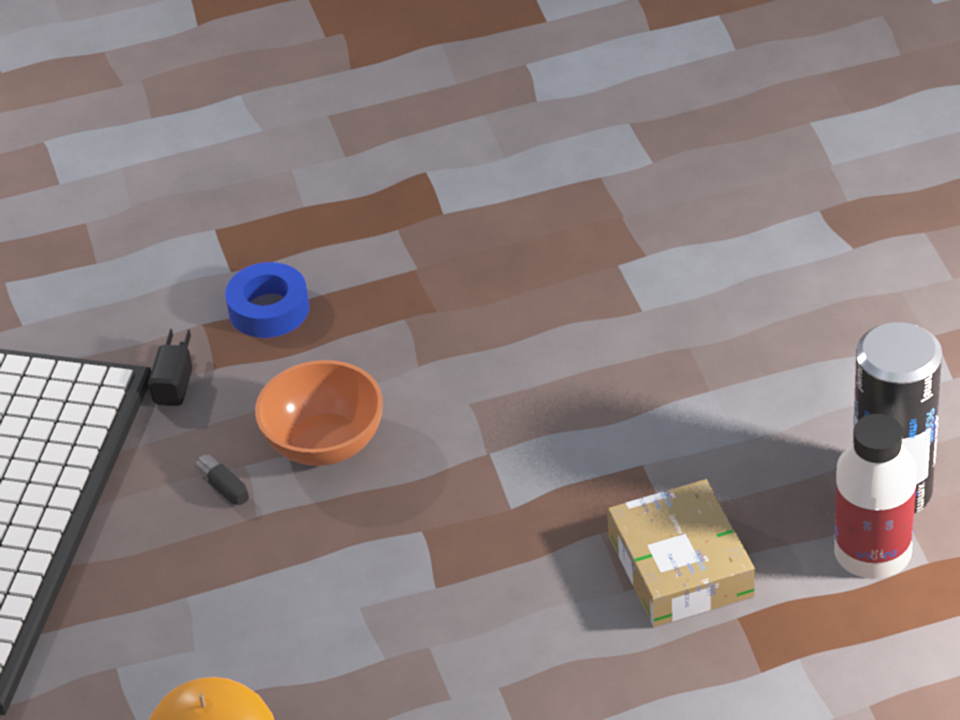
So how far away from us is the bottle at x=875, y=500 in this picture?
[1] 1.8 metres [2] 2.9 metres
=> 1
Please determine how far apart the bottle at x=875, y=500 and the charger at x=171, y=372 are.
[1] 0.3 metres [2] 0.5 metres
=> 2
What distance separates the bowl at x=319, y=411 from the spot at x=885, y=396?
[1] 0.4 metres [2] 0.6 metres [3] 1.7 metres [4] 1.0 metres
=> 1
